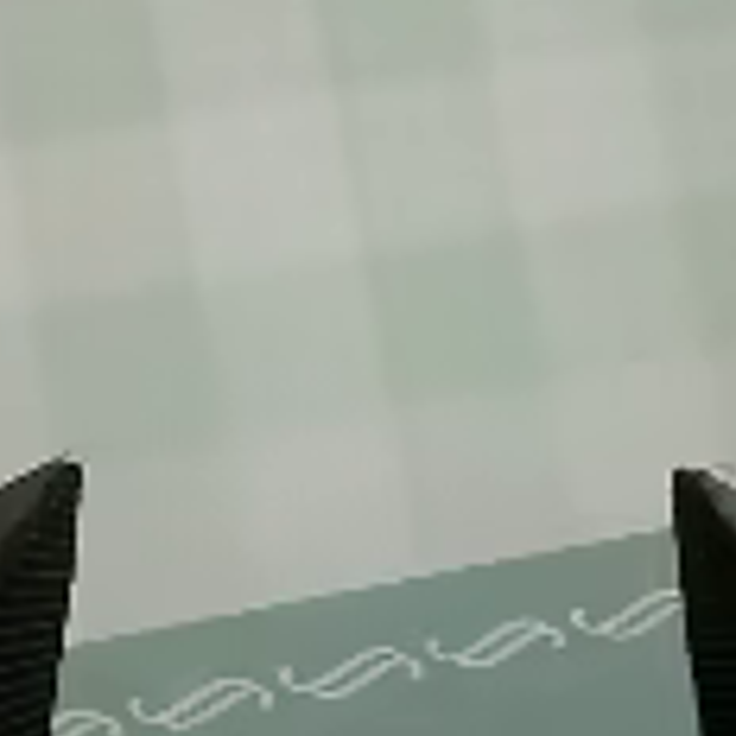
[INFO] camera-to-spot at pixel (174, 269) distance (centimeters): 35.8
[INFO] the spot at pixel (440, 682) camera distance (centimeters): 35.8
[INFO] the spot at pixel (174, 269)–the spot at pixel (358, 276) distance (centimeters): 4.3
[INFO] lens-to-spot at pixel (580, 618) distance (centimeters): 36.1
[INFO] camera range to the spot at pixel (409, 701) (centimeters): 35.7
